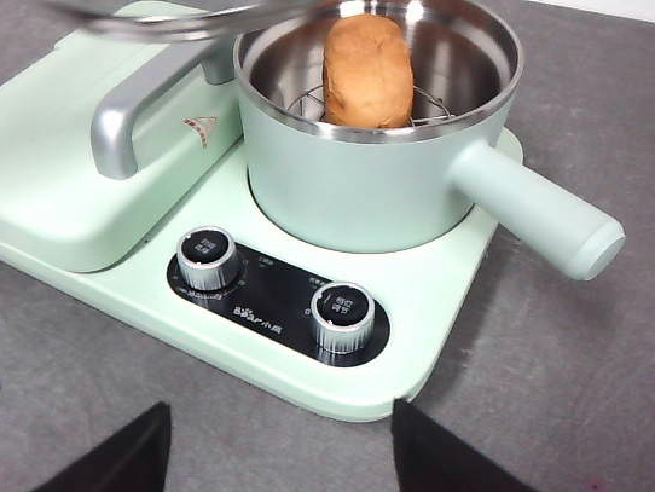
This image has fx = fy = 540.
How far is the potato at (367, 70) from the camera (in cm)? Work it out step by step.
Physical size: about 5.0 cm
Opposite edges: (323, 70), (411, 70)
Size in pixels = 411 - 323 = 88 px
Distance = focal length * physical size / size in pixels = 540 * 5.0 / 88 = 30.7 cm
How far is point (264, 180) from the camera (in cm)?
32.7
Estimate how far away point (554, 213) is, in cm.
24.8
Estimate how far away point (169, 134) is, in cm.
34.2
